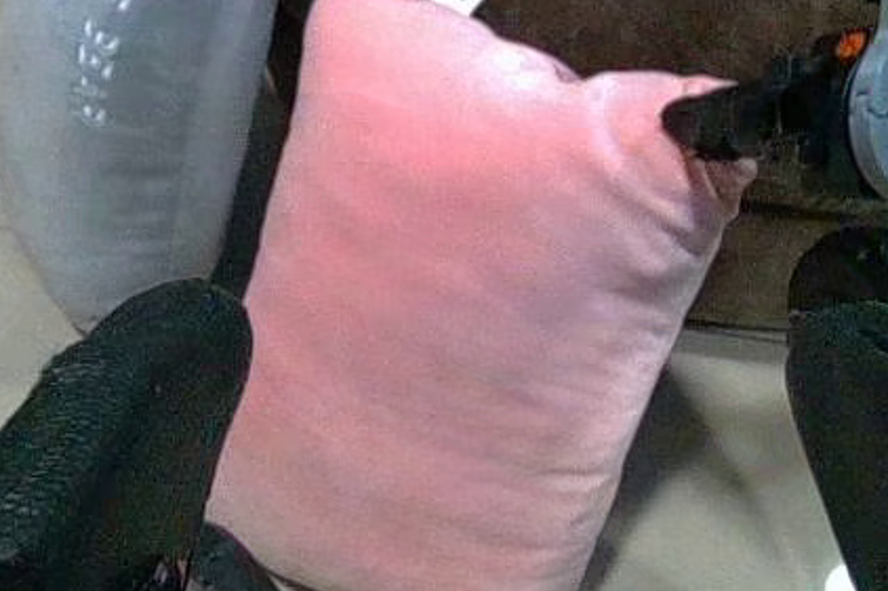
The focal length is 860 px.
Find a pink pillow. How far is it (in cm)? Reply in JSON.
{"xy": [468, 369], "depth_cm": 44.5}
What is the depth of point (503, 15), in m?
0.471
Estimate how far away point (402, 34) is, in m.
0.449
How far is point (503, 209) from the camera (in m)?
0.413
